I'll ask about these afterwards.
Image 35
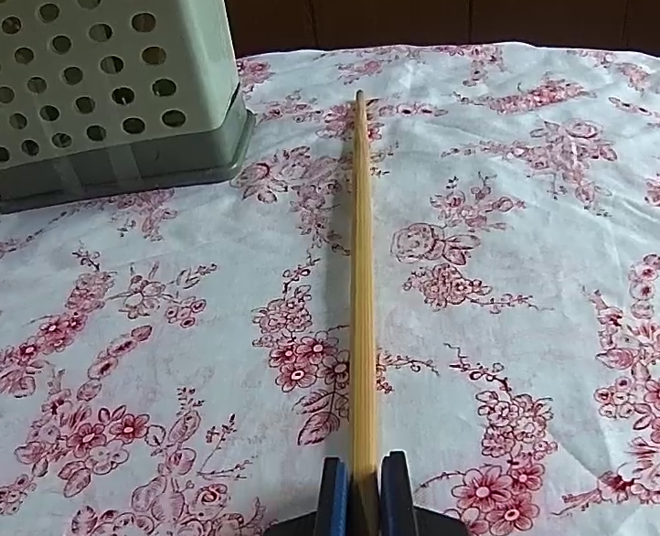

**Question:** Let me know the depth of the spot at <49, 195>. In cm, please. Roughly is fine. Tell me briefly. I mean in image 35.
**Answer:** The depth of the spot at <49, 195> is 24 cm.

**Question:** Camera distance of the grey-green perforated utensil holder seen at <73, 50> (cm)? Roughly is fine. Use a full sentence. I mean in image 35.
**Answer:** The grey-green perforated utensil holder seen at <73, 50> sits 19 cm from the camera.

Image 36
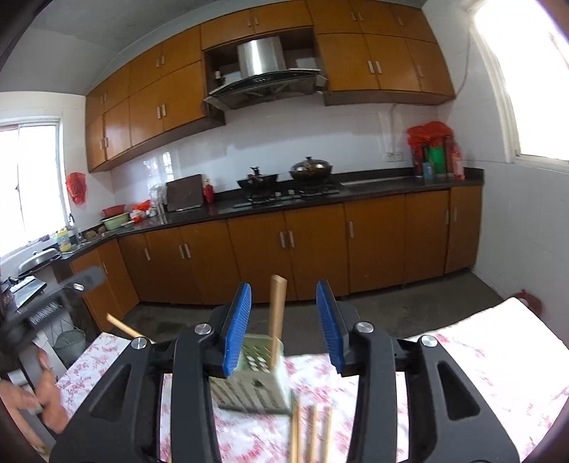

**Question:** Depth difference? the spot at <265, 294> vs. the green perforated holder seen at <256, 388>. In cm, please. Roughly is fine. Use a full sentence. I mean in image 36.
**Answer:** The depth of the spot at <265, 294> exceeds that of the green perforated holder seen at <256, 388> by 132 cm.

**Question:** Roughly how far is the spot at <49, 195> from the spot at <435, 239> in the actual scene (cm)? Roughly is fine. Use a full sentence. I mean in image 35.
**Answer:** A string stretched from the spot at <49, 195> to the spot at <435, 239> would measure 18 cm.

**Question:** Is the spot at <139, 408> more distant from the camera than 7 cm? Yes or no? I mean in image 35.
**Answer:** Yes.

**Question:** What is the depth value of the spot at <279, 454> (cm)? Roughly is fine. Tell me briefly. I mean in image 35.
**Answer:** The depth of the spot at <279, 454> is 14 cm.

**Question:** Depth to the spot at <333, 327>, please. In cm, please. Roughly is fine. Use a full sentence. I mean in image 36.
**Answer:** The distance between the lens and the spot at <333, 327> is 9 cm.

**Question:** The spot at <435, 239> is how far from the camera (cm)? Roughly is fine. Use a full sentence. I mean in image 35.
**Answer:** Relative to the camera, the spot at <435, 239> sits at a depth of 19 cm.

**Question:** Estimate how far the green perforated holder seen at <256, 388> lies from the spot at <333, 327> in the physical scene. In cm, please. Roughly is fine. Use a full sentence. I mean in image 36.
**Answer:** From the spot at <333, 327> to the green perforated holder seen at <256, 388> it is 24 cm.

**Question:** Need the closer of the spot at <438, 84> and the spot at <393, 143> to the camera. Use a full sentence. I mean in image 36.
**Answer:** Of the spot at <438, 84> and the spot at <393, 143>, the shallower in depth is the spot at <438, 84>.

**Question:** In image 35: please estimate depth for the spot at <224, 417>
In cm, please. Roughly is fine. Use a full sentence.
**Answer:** The camera sees the spot at <224, 417> at a depth of 15 cm.

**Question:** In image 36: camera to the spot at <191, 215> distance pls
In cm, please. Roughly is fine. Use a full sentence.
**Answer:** The z-distance from the camera to the spot at <191, 215> is 160 cm.

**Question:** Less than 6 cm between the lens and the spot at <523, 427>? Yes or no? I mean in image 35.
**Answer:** No.

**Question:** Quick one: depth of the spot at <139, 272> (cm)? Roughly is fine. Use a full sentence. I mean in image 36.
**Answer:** Judging by eye, the spot at <139, 272> is 164 cm from the camera.

